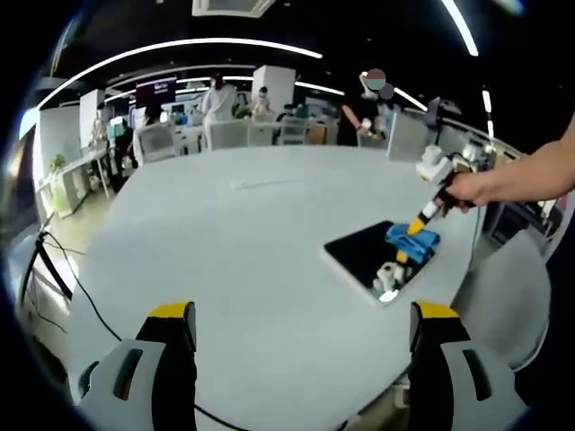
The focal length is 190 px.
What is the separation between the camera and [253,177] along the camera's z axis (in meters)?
0.66

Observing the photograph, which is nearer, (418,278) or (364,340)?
(364,340)

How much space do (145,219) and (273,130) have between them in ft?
9.87

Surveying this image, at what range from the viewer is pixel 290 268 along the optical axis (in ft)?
1.02

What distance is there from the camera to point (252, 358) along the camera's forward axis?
176 mm

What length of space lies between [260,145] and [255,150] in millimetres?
2149

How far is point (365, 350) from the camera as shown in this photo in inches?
7.53

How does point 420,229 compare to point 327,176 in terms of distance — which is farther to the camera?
point 327,176

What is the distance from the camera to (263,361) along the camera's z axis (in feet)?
0.57

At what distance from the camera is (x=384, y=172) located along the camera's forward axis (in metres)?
0.92

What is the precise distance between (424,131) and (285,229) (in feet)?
5.44

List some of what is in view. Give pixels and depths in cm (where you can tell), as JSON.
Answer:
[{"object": "mirror", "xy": [373, 254]}, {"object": "white table", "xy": [243, 233], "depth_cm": 38.1}, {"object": "blue cloth", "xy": [415, 241], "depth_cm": 35.7}]

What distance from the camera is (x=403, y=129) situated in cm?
114.1

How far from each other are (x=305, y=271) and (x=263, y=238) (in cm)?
11.4

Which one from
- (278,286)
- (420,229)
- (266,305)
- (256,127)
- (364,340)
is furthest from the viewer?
(256,127)

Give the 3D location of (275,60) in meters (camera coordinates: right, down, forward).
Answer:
(-0.622, -4.377, 3.874)

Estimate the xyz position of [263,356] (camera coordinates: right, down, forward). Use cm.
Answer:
(-4.0, 16.2, 18.0)

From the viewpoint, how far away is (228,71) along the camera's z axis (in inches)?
153.05
